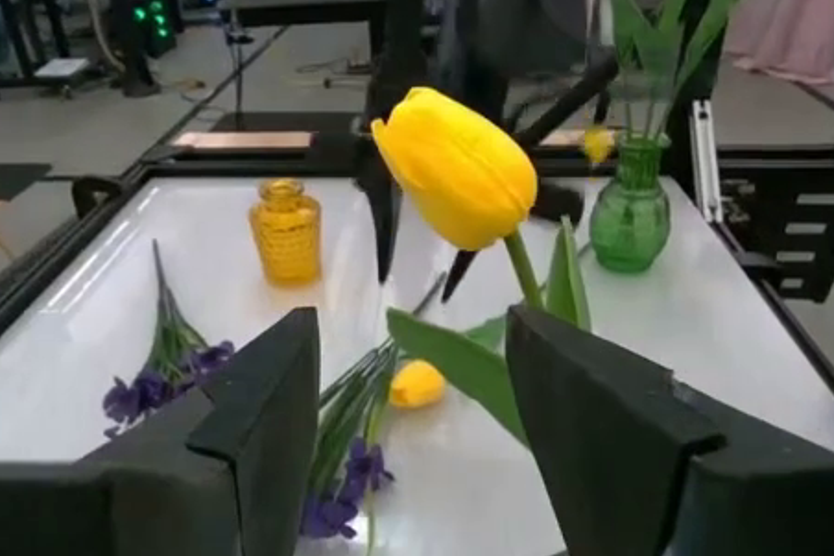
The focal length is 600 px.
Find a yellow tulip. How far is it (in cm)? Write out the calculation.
Position in the image: (462, 167)
Edge pixels: (404, 98), (512, 232)
Span in pixels = sqrt((512 - 404)^2 + (232 - 98)^2) = 172 px
Real span ≈ 4.5 cm
Distance = focal length * real span / span in pixels = 600 * 4.5 / 172 = 15.7 cm
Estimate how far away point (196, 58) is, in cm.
499.9
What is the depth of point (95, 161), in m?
3.279
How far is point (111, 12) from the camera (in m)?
4.368
